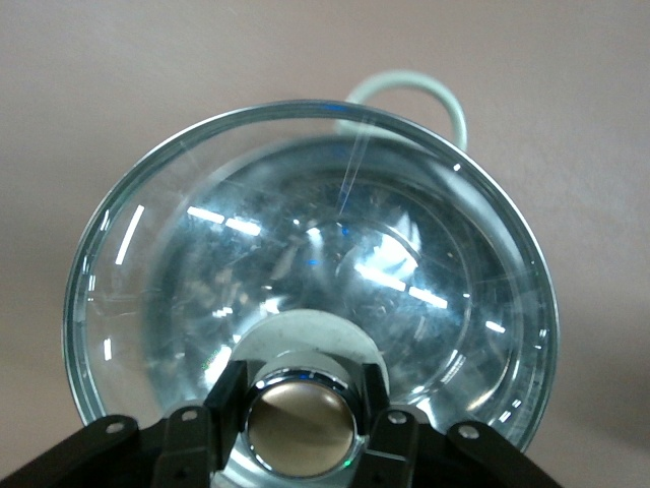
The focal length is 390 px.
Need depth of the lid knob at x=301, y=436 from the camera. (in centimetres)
Looks like 14.2 cm.

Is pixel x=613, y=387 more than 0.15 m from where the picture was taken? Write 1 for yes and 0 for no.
1

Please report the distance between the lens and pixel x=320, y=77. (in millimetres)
The depth is 322 mm.

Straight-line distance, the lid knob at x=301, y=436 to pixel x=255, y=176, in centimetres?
Approximately 12.3 cm.

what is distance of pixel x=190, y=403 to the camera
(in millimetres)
123 mm, roughly.

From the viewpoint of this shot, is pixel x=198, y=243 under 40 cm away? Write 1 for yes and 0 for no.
1

